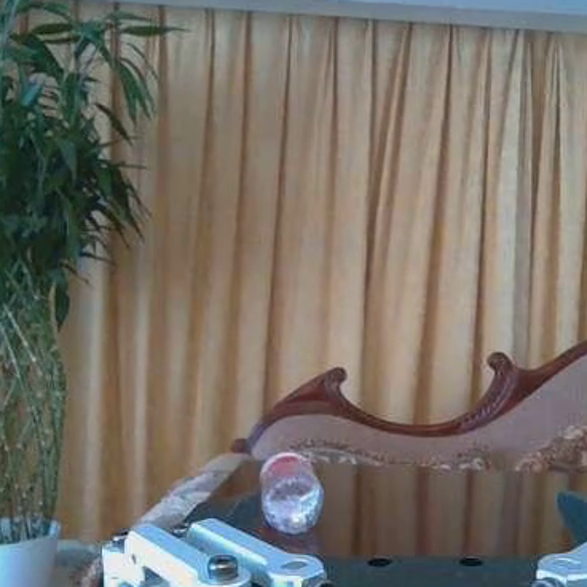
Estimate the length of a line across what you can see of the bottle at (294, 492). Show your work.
True size ≈ 6.4 cm
Edges: (260, 492), (323, 492)
Size in pixels = 323 − 260 = 63 px
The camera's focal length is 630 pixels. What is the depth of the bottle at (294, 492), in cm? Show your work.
Depth = focal length × true size / size in pixels = 630 × 6.4 / 63 = 64.0 cm
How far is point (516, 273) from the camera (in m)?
2.68
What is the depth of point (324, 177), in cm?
268.0
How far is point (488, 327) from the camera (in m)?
2.69
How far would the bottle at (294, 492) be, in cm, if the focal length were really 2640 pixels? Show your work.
Depth = focal length × true size / size in pixels = 2640 × 6.4 / 63 = 268.2 cm
